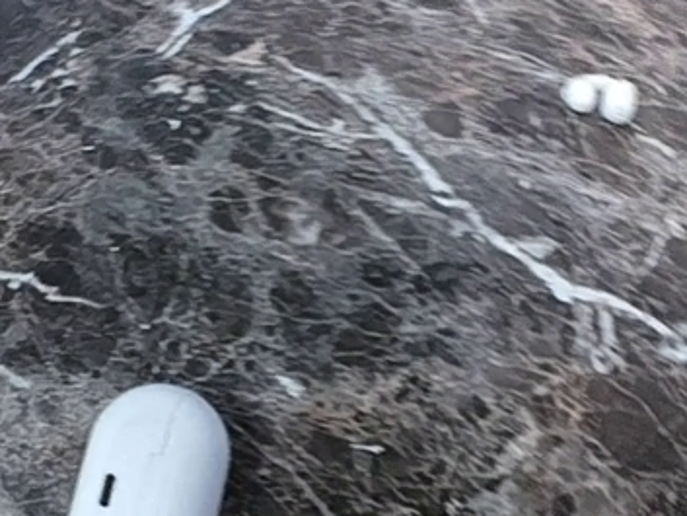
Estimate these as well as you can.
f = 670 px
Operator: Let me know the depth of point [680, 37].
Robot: Its depth is about 256 millimeters.
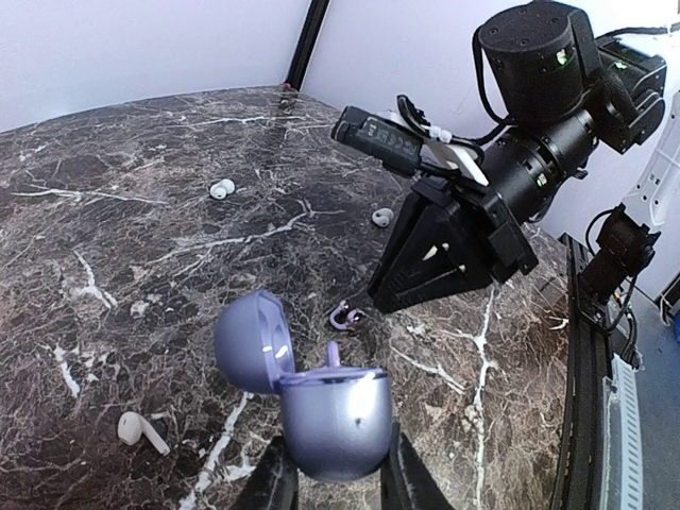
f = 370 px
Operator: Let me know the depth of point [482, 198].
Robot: Its depth is about 197 millimeters.
